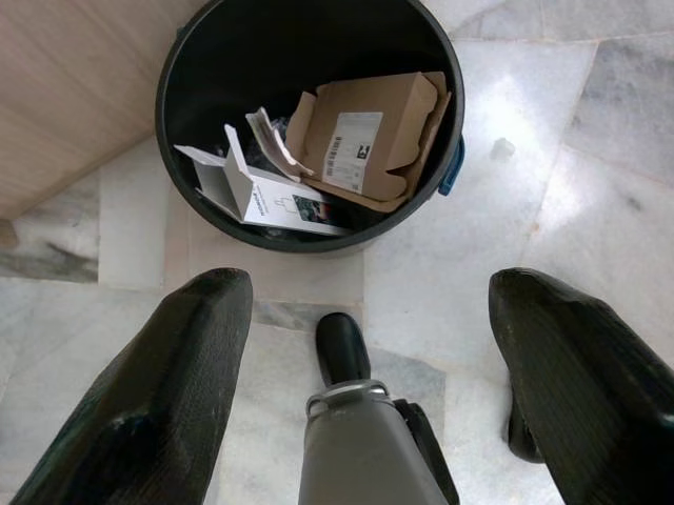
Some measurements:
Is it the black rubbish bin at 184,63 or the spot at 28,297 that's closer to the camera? The black rubbish bin at 184,63, it seems.
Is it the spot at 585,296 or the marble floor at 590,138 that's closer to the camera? The spot at 585,296, it seems.
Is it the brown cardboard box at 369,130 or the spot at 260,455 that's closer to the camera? The brown cardboard box at 369,130, it seems.
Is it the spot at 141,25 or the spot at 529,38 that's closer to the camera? The spot at 141,25, it seems.
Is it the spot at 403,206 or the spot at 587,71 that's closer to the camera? The spot at 403,206, it seems.
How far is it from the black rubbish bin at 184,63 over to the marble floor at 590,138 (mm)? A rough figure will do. Approximately 613 millimetres.
